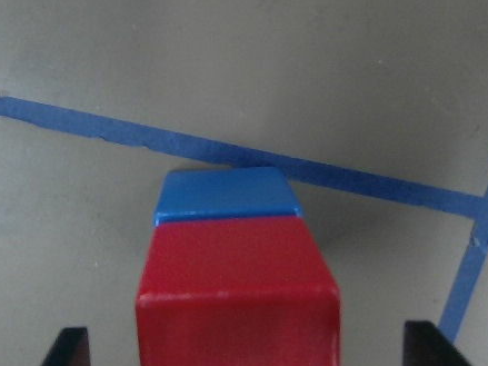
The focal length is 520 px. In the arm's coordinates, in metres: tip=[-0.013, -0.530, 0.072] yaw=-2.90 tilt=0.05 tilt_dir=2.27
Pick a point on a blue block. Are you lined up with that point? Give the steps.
Blue block: pixel (245, 193)
Where the gripper would land: (242, 335)
Error right in the image ~ 0.004 m
Error up in the image ~ 0.038 m
Image right, in the arm's axes = (cos(yaw), sin(yaw)) = (cos(-2.90), sin(-2.90)) = (-0.971, -0.239)
Image up, in the arm's axes = (-sin(yaw), cos(yaw)) = (0.239, -0.971)
Move = error right * image right + error up * image up = 0.004 * (-0.971, -0.239) + 0.038 * (0.239, -0.971) = (0.005, -0.038) m
New position = tip + move = (-0.013, -0.530) + (0.005, -0.038) = (-0.008, -0.568) m
Distance to move = sqrt(0.005**2 + (-0.038)**2) = 0.038 m
Lined up (within 0.02 m)? 0.038 >= 0.02, so no
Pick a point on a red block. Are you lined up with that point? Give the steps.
Red block: pixel (238, 304)
Where the gripper would land: (242, 335)
Error right in the image ~ -0.003 m
Error up in the image ~ 0.024 m
Image right, in the arm's axes = (cos(yaw), sin(yaw)) = (cos(-2.90), sin(-2.90)) = (-0.971, -0.239)
Image up, in the arm's axes = (-sin(yaw), cos(yaw)) = (0.239, -0.971)
Move = error right * image right + error up * image up = -0.003 * (-0.971, -0.239) + 0.024 * (0.239, -0.971) = (0.009, -0.023) m
New position = tip + move = (-0.013, -0.530) + (0.009, -0.023) = (-0.004, -0.553) m
Distance to move = sqrt(0.009**2 + (-0.023)**2) = 0.025 m
Lined up (within 0.02 m)? 0.025 >= 0.02, so no
